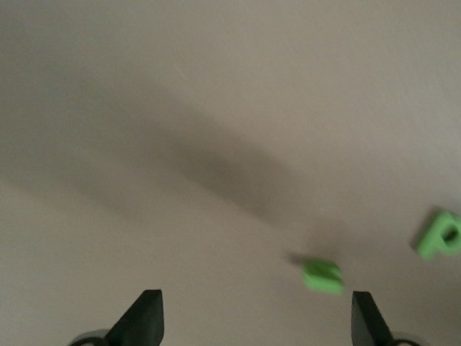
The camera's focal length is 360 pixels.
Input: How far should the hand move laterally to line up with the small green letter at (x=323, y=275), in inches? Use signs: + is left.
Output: -1.5
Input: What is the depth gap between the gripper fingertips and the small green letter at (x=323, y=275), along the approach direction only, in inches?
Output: 2.5
